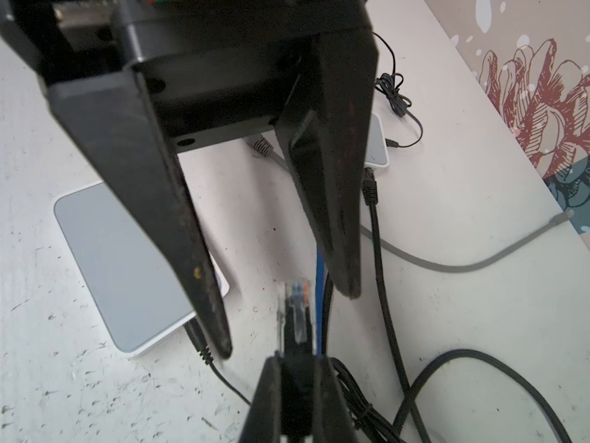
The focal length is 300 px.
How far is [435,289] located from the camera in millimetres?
288

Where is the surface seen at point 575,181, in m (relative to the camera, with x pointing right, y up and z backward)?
(0.412, 0.057, -0.435)

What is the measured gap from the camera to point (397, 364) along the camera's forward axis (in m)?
0.241

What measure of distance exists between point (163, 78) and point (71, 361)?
174 millimetres

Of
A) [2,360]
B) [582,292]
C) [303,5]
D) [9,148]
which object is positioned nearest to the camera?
[303,5]

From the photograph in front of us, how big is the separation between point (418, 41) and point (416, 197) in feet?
0.965

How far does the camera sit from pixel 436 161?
36.3 centimetres

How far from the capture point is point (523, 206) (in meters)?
0.390

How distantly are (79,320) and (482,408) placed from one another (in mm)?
306

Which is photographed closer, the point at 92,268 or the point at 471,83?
the point at 92,268

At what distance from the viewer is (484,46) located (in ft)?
1.653

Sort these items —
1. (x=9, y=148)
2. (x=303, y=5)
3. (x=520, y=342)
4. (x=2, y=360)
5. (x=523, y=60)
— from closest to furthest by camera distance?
(x=303, y=5) < (x=2, y=360) < (x=9, y=148) < (x=520, y=342) < (x=523, y=60)

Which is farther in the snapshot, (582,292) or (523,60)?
(523,60)

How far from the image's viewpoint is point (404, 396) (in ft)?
0.780

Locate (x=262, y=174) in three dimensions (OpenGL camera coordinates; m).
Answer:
(-0.029, 0.040, -0.269)

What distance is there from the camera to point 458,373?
26.2 centimetres

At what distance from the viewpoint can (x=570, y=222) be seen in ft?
1.468

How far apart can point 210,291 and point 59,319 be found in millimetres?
152

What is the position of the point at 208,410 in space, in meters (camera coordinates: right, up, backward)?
(-0.052, -0.107, -0.192)

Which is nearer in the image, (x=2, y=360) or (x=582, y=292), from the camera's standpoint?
(x=2, y=360)

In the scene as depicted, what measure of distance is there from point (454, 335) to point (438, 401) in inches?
2.21

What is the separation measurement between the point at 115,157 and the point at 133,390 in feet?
0.527

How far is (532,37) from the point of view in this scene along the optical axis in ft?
1.466
